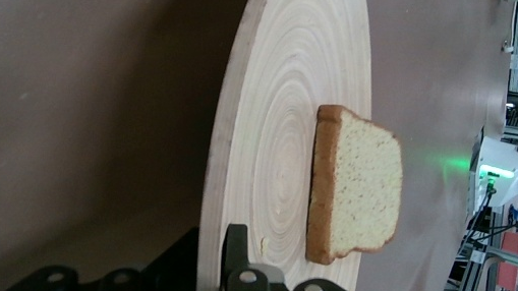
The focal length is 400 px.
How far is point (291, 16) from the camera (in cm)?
19.8
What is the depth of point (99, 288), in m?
0.103
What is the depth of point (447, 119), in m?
0.759
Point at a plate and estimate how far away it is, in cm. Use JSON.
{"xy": [286, 72], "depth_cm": 20.6}
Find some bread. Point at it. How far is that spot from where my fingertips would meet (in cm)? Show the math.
Where the fingertips would meet: at (213, 247), depth: about 16.4 cm
Bread: at (361, 191), depth: about 26.5 cm
Ahead = object depth - fingertip depth = 26.5 - 16.4 = 10.1 cm
Right of the fingertips: about 9.4 cm
Down from the fingertips: about 0.1 cm
Total distance = sqrt(ahead^2 + right^2 + down^2) = sqrt(10.1^2 + 9.4^2 + 0.1^2) = 13.8 cm
